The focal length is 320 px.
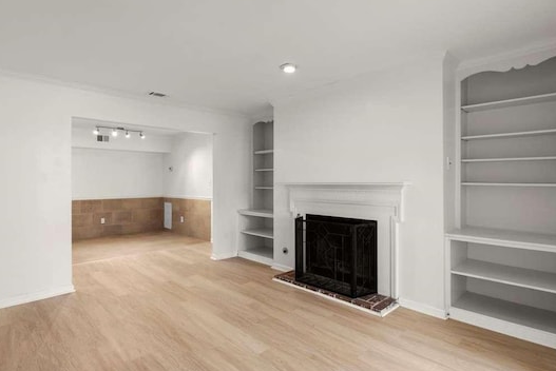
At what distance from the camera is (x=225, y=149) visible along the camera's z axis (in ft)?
16.6

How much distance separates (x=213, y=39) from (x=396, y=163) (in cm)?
212

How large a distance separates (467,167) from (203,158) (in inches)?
194

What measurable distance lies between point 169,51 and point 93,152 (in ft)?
17.4

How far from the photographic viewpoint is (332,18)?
2.22 m

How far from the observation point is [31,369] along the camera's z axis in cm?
204

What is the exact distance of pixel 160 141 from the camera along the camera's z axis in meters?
7.44

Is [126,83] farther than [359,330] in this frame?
Yes

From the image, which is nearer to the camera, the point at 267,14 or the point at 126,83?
the point at 267,14

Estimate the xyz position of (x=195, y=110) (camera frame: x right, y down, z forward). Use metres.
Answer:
(-1.24, -1.13, 4.65)

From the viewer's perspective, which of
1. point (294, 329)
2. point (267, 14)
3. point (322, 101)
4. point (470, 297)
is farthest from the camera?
point (322, 101)

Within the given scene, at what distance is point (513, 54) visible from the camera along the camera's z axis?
2910 mm

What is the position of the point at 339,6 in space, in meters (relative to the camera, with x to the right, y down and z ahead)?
(0.39, -1.16, 2.07)

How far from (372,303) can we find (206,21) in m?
2.89

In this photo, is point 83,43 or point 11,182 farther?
point 11,182

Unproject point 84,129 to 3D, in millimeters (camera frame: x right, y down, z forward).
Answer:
(-4009, -1173, 6298)

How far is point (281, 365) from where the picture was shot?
86.8 inches

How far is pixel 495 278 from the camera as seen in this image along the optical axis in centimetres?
281

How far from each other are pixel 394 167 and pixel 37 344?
11.4 ft

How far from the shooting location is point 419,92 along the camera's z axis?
3.12 meters

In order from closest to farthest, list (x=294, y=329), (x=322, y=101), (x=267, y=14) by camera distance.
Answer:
(x=267, y=14) < (x=294, y=329) < (x=322, y=101)

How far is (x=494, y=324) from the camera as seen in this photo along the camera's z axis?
2808 millimetres

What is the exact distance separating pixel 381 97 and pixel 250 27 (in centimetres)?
169
